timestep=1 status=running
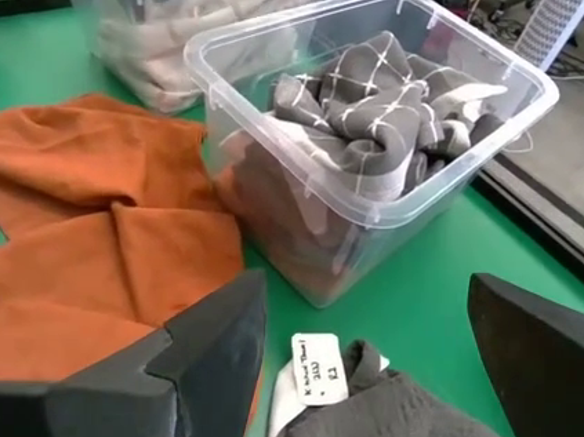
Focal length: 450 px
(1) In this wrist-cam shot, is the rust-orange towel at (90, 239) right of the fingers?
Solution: Nope.
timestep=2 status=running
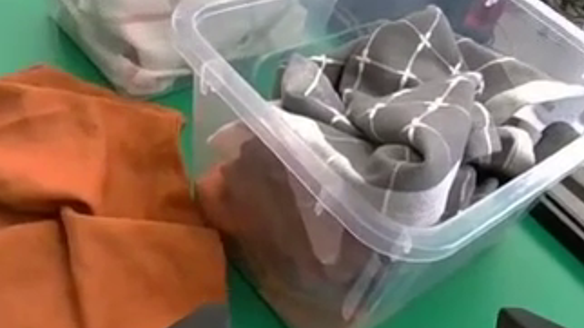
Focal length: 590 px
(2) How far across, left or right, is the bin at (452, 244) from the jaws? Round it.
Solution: Probably 0.05 m right.
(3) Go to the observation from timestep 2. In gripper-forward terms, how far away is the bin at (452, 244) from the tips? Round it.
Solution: About 0.12 m.
